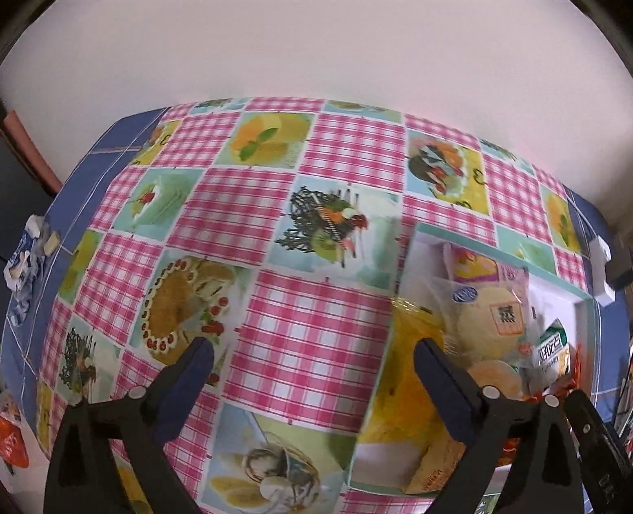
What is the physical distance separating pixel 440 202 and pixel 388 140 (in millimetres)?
109

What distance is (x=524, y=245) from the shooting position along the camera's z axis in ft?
0.778

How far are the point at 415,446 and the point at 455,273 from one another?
153mm

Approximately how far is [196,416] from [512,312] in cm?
26.5

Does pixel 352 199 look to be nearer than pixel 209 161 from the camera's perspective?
Yes

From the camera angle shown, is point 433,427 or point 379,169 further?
point 379,169

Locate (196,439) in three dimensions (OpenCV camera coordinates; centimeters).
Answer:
(-10.4, 15.7, 15.6)

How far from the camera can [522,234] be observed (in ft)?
0.800

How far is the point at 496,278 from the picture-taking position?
17.5 cm

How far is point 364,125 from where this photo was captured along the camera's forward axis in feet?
1.017

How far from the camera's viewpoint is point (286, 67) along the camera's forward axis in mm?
306

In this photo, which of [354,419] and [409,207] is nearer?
[354,419]

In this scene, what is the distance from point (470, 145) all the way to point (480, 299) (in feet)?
0.901

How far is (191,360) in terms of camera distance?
0.084 m

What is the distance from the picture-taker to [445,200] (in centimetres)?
26.3

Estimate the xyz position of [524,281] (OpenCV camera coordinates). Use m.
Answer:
(0.201, 0.020, 0.179)

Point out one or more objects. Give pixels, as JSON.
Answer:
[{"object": "tray", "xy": [558, 281]}]

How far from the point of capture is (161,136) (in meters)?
0.351
